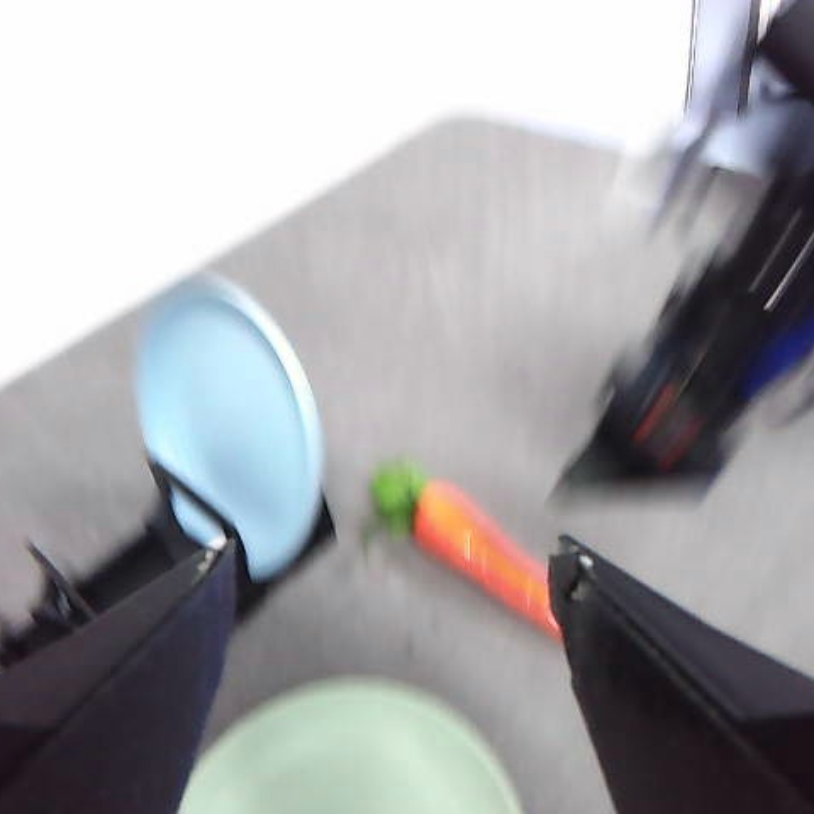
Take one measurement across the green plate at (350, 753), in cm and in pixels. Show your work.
Actual span ≈ 16.7 cm
Opposite edges: (212, 745), (487, 745)
Apparent span = 487 − 212 = 275 px
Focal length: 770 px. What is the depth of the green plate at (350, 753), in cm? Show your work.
Distance from the camera = focal length × actual span ÷ apparent span = 770 × 16.7 ÷ 275 = 46.8 cm
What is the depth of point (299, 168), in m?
0.97
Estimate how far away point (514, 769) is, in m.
0.44
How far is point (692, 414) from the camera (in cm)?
33.6
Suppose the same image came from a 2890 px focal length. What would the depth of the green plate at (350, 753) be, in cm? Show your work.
Distance from the camera = focal length × actual span ÷ apparent span = 2890 × 16.7 ÷ 275 = 175.5 cm
